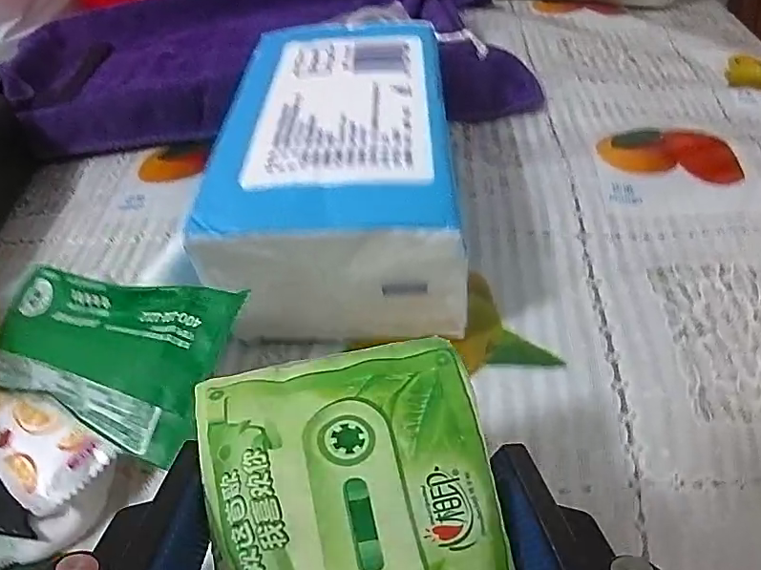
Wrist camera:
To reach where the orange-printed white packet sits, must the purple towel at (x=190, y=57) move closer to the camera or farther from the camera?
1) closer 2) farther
1)

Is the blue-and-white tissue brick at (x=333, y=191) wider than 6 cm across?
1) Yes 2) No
1)

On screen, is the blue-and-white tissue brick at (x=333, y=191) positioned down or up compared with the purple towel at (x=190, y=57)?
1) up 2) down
2)

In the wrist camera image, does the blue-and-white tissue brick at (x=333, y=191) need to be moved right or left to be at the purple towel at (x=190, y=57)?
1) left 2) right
1)

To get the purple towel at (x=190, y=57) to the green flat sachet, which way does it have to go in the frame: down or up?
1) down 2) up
1)

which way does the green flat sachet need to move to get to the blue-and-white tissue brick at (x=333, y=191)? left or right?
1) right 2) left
1)

